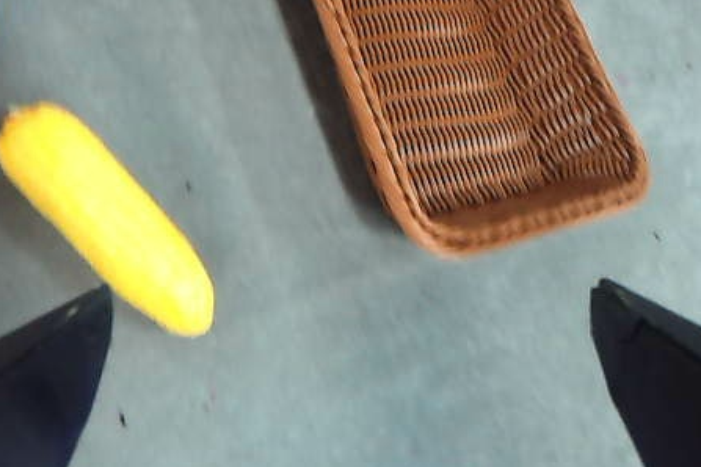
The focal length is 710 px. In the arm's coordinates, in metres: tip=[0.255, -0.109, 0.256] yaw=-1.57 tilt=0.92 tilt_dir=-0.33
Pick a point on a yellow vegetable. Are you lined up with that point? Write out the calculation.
Yellow vegetable: at (57, 162)
Going straight down, the gripper lands at: (149, 454)
Gap right in the picture ≈ -0.064 m
Gap up in the picture ≈ 0.118 m
Picture right, in the arm's axes = (cos(yaw), sin(yaw)) = (cos(-1.57), sin(-1.57)) = (0.001, -1.000)
Picture up, in the arm's axes = (-sin(yaw), cos(yaw)) = (1.000, 0.001)
Move = gap right × picture right + gap up × picture up = -0.064 × (0.001, -1.000) + 0.118 × (1.000, 0.001) = (0.118, 0.064) m
Goal = tip + move = (0.255, -0.109) + (0.118, 0.064) = (0.373, -0.045) m
Length of the move = √(0.118² + 0.064²) = 0.134 m
Lined up (within 0.02 m)? 0.134 ≥ 0.02, so no
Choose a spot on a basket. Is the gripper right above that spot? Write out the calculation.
Basket: at (496, 137)
Going straight down, the gripper lands at: (149, 454)
Gap right in the picture ≈ 0.207 m
Gap up in the picture ≈ 0.210 m
Picture right, in the arm's axes = (cos(yaw), sin(yaw)) = (cos(-1.57), sin(-1.57)) = (0.001, -1.000)
Picture up, in the arm's axes = (-sin(yaw), cos(yaw)) = (1.000, 0.001)
Move = gap right × picture right + gap up × picture up = 0.207 × (0.001, -1.000) + 0.210 × (1.000, 0.001) = (0.210, -0.207) m
Goal = tip + move = (0.255, -0.109) + (0.210, -0.207) = (0.465, -0.316) m
Length of the move = √(0.210² + (-0.207)²) = 0.295 m
Lined up (within 0.02 m)? 0.295 ≥ 0.02, so no
